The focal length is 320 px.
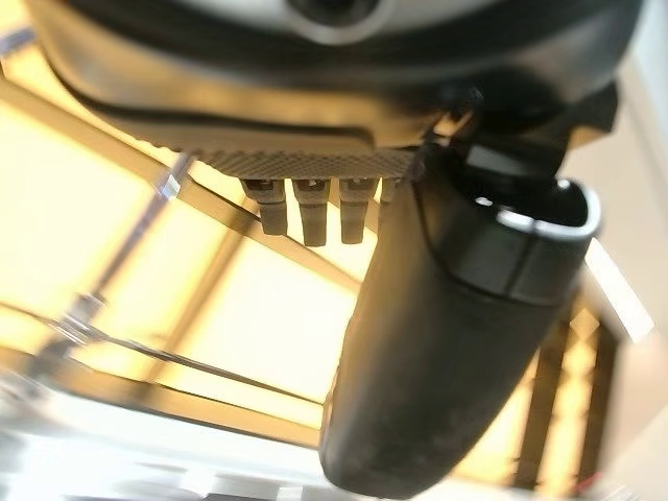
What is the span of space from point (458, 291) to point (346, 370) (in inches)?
1.59

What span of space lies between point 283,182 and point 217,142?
0.063 meters

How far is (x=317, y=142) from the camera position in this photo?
0.063 metres

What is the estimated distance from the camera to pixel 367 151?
65 mm

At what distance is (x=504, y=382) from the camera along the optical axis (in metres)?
0.064

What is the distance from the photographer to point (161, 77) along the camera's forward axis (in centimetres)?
4.9

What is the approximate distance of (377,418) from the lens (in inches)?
2.96

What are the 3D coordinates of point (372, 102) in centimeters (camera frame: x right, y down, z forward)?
(0.4, -2.5, 5.0)

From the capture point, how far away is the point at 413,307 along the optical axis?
6.1 centimetres

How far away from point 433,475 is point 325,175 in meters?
0.083

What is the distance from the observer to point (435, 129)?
0.180ft

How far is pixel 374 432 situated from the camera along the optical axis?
3.05 inches

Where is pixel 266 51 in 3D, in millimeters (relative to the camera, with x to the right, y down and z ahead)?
(-12, -31, 46)

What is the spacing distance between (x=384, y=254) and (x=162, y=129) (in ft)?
0.160

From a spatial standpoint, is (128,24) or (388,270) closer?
(128,24)

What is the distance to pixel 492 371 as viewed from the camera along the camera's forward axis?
0.061 m

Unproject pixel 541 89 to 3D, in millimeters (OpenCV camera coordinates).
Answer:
(28, -26, 47)

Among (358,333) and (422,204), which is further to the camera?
(358,333)

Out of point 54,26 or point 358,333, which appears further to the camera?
point 358,333

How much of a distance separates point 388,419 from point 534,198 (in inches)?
2.18

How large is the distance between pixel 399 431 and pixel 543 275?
0.048 meters
